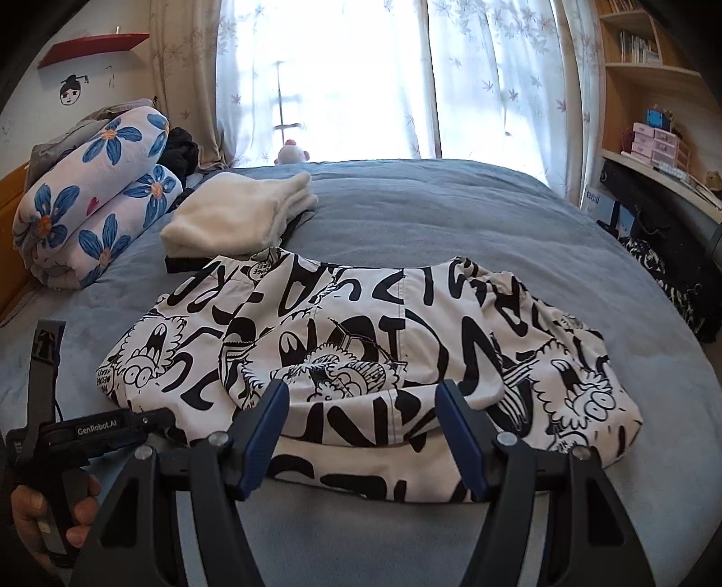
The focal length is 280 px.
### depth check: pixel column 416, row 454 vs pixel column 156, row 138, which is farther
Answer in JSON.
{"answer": "pixel column 156, row 138"}

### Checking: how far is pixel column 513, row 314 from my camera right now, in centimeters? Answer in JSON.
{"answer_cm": 30.1}

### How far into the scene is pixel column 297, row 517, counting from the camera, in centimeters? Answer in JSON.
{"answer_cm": 15.7}

